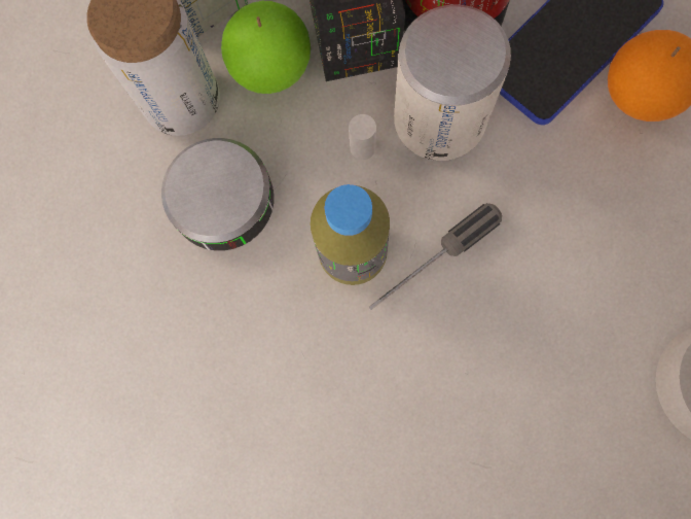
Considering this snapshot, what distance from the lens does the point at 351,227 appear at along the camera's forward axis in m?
0.449

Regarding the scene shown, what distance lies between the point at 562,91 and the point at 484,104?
0.123m

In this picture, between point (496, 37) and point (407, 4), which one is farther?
point (407, 4)

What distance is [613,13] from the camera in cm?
59.6

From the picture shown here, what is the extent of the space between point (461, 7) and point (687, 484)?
36.7cm

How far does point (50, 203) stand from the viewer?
584 millimetres

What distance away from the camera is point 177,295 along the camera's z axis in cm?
56.3

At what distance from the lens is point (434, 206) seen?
0.572 meters

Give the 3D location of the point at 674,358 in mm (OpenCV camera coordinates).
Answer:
(226, 69, 509)

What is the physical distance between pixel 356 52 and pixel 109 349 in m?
0.303

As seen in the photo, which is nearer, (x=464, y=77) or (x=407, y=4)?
(x=464, y=77)

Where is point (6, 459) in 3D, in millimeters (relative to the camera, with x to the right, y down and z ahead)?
(-261, 154, 538)

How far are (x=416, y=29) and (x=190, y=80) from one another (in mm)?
168

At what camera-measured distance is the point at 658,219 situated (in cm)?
56.4

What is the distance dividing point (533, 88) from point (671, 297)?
0.632 feet

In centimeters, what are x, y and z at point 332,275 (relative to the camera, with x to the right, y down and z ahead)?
(-1.0, 1.2, 54.6)

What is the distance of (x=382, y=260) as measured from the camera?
52.7 centimetres

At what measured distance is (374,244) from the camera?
1.567ft

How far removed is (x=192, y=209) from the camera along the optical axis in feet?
1.777

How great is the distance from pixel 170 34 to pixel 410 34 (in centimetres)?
16.1
